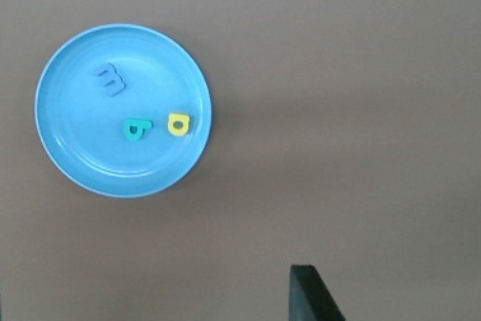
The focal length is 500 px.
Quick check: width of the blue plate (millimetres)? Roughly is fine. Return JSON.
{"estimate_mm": 198}
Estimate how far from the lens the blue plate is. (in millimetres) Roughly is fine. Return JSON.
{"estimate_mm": 572}
